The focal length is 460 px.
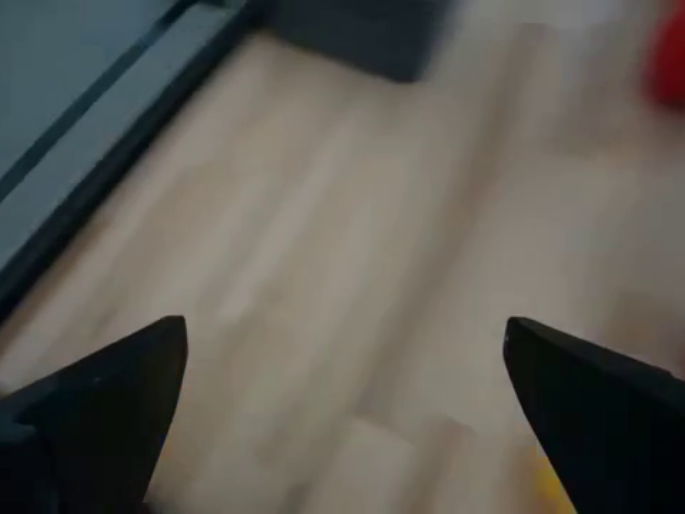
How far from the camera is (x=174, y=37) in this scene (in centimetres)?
46.6

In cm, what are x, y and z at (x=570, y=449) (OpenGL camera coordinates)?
(4.2, -3.6, -8.8)

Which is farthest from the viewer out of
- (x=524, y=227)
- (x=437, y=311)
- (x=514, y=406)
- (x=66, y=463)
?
(x=524, y=227)

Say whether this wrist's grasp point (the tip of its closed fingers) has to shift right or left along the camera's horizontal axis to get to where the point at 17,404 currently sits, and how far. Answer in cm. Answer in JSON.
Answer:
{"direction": "left", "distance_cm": 4.8}

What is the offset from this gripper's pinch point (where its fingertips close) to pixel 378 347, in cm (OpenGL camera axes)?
(2.1, -4.1, -20.3)

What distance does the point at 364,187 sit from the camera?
37.2 centimetres

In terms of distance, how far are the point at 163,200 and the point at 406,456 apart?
0.856ft

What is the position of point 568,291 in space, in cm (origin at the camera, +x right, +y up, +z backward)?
(15.8, -2.4, -33.3)

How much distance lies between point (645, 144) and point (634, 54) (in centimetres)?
10.8

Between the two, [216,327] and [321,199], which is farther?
[321,199]

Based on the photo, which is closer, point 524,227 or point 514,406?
point 514,406

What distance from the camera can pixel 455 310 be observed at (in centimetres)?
32.6

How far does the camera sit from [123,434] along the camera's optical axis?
75 mm

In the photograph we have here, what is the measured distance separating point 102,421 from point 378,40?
0.40m

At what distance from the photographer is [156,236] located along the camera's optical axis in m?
0.35

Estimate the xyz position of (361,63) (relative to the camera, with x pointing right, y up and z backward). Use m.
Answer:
(0.017, 0.177, -0.426)

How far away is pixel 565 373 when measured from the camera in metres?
0.09

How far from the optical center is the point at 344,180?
37.5 cm

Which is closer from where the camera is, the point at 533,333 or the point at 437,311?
the point at 533,333

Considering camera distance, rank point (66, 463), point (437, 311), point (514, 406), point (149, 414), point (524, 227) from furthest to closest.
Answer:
point (524, 227) → point (437, 311) → point (514, 406) → point (149, 414) → point (66, 463)

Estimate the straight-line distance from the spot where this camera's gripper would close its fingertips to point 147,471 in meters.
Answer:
0.05

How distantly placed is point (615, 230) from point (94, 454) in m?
0.38

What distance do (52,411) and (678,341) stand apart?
369 millimetres

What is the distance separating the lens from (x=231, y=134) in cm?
39.7

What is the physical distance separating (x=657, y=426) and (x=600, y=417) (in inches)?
0.45

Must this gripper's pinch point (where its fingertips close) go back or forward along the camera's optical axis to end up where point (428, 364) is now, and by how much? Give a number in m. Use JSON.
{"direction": "forward", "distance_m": 0.198}

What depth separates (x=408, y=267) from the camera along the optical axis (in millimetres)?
340
